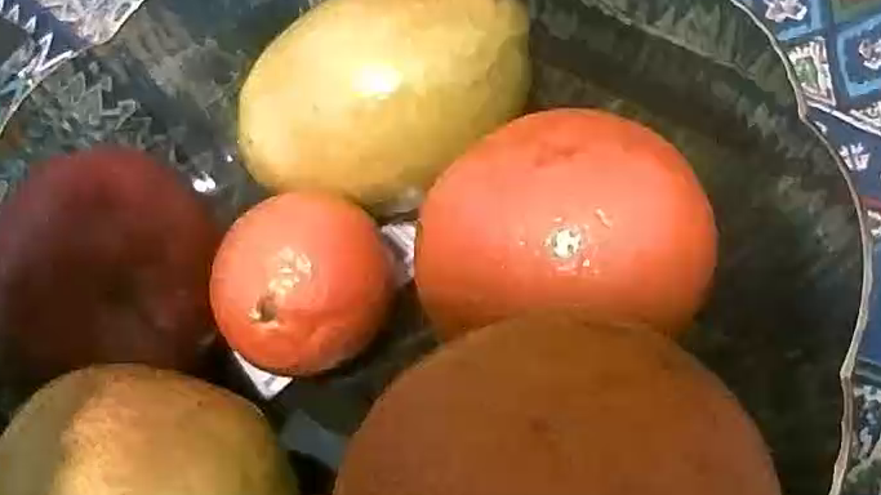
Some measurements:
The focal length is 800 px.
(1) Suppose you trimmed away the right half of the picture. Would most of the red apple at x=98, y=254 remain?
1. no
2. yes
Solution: 2
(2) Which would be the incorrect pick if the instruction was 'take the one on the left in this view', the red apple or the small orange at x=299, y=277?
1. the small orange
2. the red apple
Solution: 1
